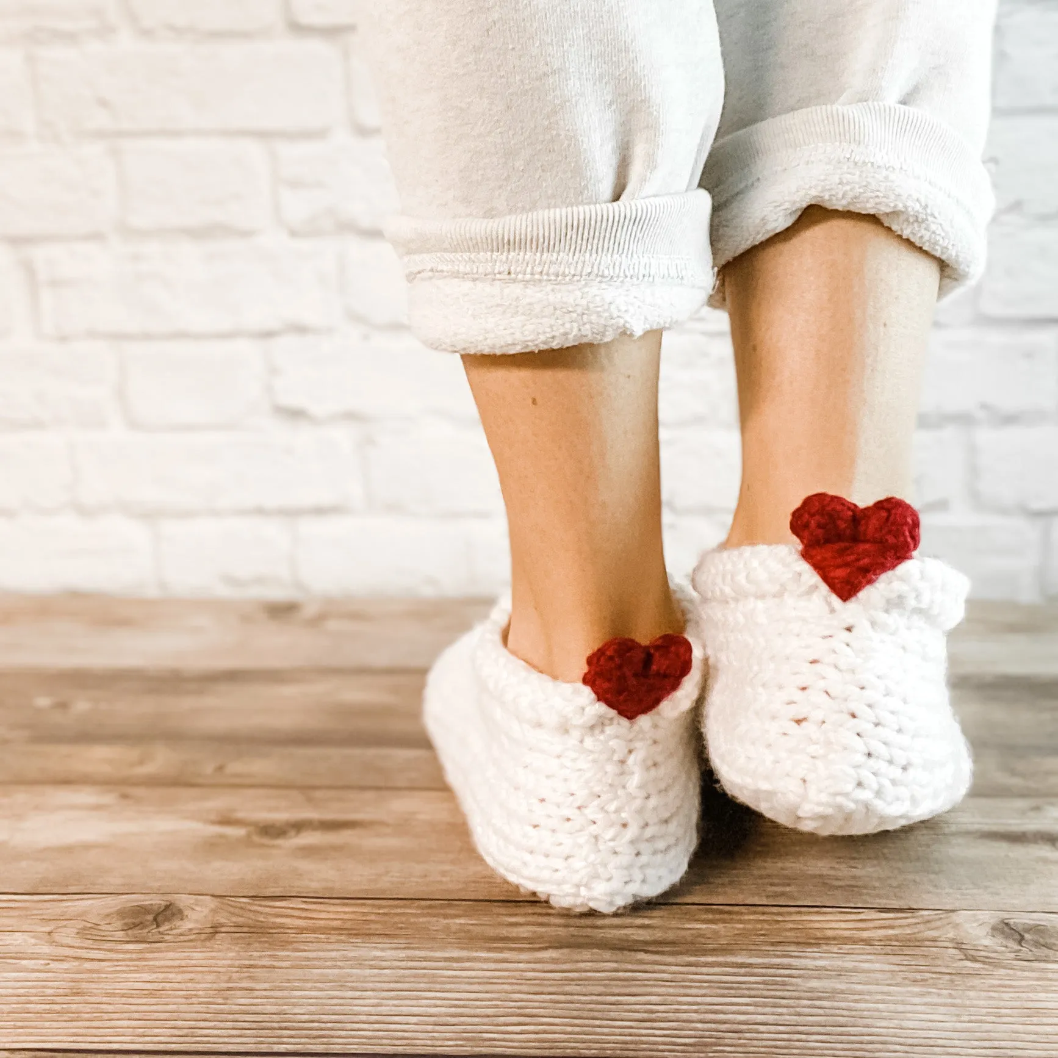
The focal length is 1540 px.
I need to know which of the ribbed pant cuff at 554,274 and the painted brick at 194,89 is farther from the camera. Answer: the painted brick
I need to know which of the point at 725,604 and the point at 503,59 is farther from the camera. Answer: the point at 725,604
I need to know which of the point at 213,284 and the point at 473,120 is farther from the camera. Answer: the point at 213,284
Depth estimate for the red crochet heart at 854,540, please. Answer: 59.5 centimeters
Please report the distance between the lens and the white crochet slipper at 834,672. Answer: 58.9 centimeters
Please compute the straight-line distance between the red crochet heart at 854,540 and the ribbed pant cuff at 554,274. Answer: 15.6 centimeters
